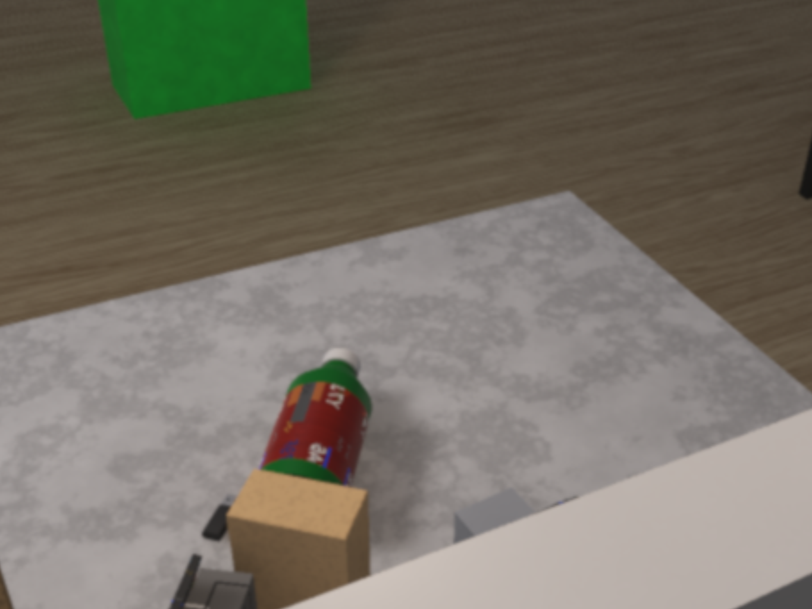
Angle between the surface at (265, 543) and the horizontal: 90 degrees
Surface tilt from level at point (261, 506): 0 degrees
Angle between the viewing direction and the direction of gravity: 55 degrees
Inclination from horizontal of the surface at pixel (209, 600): 0 degrees
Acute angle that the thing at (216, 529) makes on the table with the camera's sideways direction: 73 degrees
